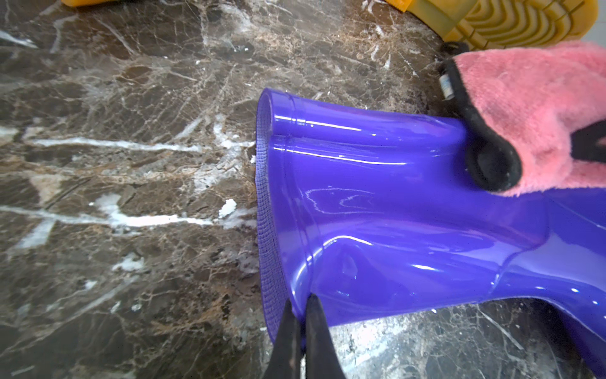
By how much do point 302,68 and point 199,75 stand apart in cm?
8.3

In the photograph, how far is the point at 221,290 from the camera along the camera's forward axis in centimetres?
11.7

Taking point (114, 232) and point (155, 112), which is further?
point (155, 112)

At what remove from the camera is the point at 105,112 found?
126mm

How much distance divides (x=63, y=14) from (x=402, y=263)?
0.248m

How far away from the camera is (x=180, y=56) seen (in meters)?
0.152

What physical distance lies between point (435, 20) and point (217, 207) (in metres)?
0.316

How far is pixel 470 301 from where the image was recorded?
120mm

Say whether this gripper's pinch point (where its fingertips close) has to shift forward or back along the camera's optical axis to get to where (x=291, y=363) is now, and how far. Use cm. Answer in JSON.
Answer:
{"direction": "back", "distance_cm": 3.4}

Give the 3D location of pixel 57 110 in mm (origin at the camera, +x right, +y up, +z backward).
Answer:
(-137, 41, -119)

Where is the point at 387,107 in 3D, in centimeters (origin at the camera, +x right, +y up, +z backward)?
(8.1, 7.1, -19.9)

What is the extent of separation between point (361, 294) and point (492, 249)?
0.087 m

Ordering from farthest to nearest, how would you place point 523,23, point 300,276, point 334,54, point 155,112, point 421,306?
point 523,23 > point 334,54 > point 155,112 > point 421,306 > point 300,276

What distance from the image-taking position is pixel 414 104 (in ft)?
0.698

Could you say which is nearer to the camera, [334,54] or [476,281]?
[476,281]

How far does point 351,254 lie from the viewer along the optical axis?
0.315ft

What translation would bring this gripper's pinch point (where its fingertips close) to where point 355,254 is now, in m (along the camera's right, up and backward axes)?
(0.025, 0.022, -0.002)

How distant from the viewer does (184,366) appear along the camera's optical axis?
0.103 m

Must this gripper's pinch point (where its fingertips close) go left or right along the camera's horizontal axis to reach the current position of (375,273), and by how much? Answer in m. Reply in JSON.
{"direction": "right", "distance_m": 0.035}

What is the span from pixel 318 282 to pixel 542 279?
0.464ft

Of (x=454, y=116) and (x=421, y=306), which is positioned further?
(x=454, y=116)

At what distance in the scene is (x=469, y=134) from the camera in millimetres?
160

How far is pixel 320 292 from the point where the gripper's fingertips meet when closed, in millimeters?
13

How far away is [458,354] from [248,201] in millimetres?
175

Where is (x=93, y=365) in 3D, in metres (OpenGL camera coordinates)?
(-0.092, -0.074, -0.094)

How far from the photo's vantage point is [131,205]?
11.6cm

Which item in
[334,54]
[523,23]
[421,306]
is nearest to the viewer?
[421,306]
